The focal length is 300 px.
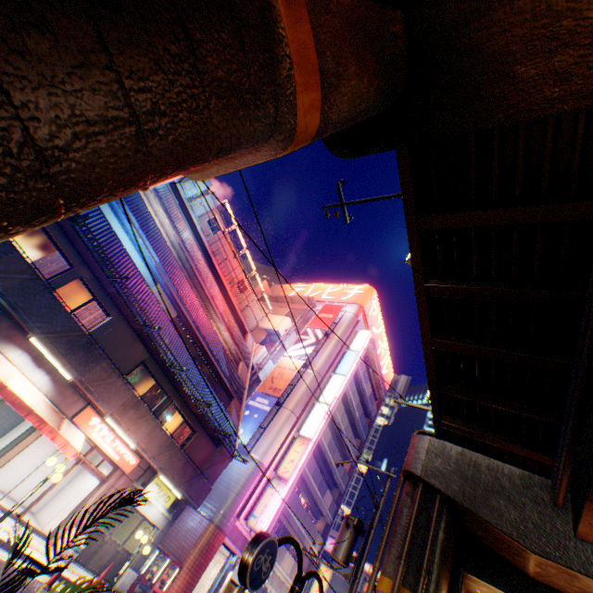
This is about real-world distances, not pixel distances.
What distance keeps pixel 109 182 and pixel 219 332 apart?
75.9 feet

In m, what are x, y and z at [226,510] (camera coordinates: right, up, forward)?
(-4.57, -13.94, 19.36)

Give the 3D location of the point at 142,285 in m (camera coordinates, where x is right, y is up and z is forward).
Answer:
(-7.30, 0.50, 14.02)

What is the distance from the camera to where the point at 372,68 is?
2861mm

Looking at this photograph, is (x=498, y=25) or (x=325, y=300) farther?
(x=325, y=300)

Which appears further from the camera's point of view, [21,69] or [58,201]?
[58,201]

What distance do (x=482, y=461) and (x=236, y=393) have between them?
1553cm

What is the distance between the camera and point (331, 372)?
29.2m

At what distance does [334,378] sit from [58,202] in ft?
94.5

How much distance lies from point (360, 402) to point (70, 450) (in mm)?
32356

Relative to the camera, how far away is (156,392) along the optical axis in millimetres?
15680

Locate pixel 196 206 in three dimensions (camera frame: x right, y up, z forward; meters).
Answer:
(-7.60, 6.89, 22.61)

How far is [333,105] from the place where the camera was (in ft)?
7.80

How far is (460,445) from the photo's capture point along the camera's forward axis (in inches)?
413

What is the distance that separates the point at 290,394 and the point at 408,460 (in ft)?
55.1

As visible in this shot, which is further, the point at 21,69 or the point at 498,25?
the point at 498,25

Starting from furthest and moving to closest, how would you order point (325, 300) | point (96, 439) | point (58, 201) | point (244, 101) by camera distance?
point (325, 300)
point (96, 439)
point (244, 101)
point (58, 201)

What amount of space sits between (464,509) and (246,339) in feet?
66.3

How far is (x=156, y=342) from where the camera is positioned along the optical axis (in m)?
14.0

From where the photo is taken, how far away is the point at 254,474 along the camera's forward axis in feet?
69.1

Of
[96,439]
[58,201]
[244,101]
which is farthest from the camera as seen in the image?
[96,439]

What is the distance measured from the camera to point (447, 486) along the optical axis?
8930 mm

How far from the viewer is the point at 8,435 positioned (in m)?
15.1
